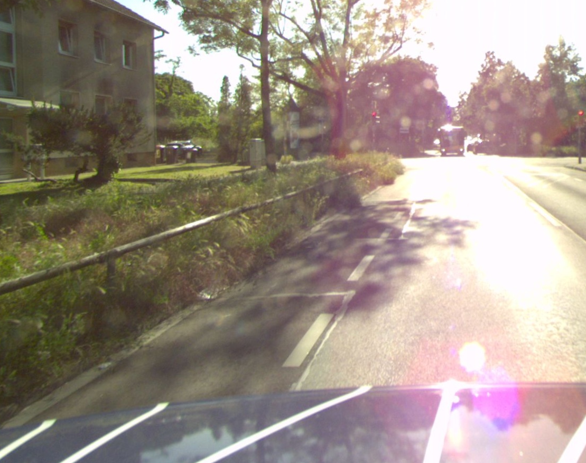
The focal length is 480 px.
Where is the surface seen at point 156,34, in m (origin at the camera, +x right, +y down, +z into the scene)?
(-6.72, -10.35, 27.27)

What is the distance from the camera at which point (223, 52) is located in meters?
21.0

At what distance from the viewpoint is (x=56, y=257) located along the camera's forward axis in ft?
23.4

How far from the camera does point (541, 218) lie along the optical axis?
9.11 m

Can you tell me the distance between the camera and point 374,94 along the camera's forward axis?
56.3m

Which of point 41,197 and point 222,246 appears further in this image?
point 41,197

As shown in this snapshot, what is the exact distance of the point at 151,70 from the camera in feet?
89.3

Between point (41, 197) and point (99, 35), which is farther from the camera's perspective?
point (99, 35)

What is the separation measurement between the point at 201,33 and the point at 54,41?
5763 millimetres

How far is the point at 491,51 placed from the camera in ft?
217

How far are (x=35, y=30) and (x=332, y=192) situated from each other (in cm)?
691

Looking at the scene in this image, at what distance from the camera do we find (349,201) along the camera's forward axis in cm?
1226

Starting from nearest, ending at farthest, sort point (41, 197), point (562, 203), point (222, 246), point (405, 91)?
point (222, 246), point (562, 203), point (41, 197), point (405, 91)

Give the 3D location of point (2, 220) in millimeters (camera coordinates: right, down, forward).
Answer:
(-3327, -247, 7457)

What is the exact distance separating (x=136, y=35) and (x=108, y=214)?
20073 millimetres

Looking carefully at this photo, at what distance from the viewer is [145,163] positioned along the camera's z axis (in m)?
27.5

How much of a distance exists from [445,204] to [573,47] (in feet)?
181

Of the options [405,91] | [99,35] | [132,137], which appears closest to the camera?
[132,137]

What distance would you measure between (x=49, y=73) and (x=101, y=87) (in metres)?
2.86

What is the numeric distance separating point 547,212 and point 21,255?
29.1 ft

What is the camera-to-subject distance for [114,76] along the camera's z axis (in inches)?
967

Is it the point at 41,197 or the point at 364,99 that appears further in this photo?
the point at 364,99

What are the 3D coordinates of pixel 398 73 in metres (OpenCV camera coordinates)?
(12.88, -19.51, 57.87)
